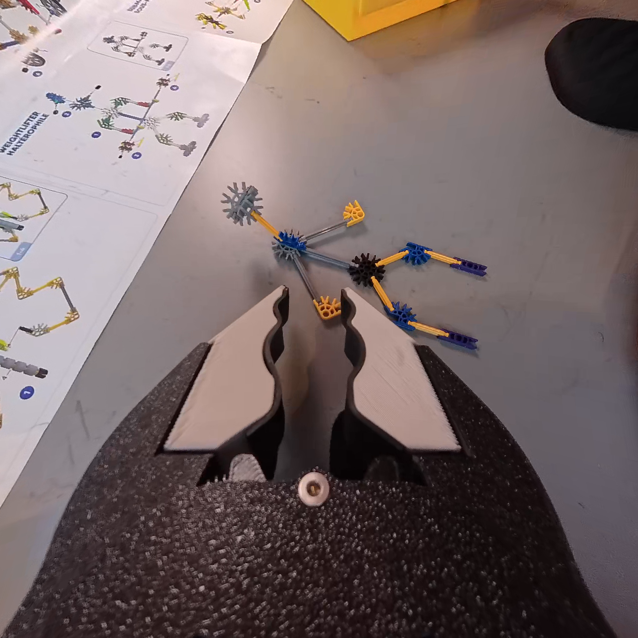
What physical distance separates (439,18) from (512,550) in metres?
0.424

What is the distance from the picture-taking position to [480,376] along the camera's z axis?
0.159 meters

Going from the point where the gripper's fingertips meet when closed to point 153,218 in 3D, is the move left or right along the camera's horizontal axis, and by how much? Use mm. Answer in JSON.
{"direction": "left", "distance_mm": 112}

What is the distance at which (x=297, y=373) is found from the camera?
0.507 feet

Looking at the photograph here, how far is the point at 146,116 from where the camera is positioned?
21.1 cm

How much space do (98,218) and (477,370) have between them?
262 mm

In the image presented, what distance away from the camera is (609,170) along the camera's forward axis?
8.58 inches

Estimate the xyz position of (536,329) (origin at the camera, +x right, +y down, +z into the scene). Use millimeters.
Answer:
(139, 6, 171)

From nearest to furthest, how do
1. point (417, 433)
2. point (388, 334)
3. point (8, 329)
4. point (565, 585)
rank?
point (565, 585), point (417, 433), point (388, 334), point (8, 329)

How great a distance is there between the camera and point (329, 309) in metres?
0.163

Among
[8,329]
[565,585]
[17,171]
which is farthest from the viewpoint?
[17,171]

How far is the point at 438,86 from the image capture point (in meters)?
0.241

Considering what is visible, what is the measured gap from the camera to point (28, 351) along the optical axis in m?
0.149

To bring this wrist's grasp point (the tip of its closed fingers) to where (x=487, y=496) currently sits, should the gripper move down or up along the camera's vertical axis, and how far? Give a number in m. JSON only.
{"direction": "down", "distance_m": 0.051}

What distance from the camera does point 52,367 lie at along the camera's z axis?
147 millimetres

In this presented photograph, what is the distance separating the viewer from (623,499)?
0.141m

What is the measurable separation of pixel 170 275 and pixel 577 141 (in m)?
0.341

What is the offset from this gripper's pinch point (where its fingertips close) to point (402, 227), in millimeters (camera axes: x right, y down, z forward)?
(60, -51, 38)

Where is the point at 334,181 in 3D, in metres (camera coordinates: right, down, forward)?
(0.012, -0.103, 0.201)

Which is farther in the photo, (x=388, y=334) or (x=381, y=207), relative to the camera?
(x=381, y=207)

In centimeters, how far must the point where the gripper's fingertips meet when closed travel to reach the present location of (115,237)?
14.0

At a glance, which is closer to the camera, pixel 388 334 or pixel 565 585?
pixel 565 585

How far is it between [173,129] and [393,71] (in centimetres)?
20.1

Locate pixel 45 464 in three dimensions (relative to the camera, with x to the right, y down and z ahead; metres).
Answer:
(-0.135, 0.072, 0.133)

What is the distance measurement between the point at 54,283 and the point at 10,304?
2.5cm

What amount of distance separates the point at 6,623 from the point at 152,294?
155 mm

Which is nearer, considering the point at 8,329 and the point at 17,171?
the point at 8,329
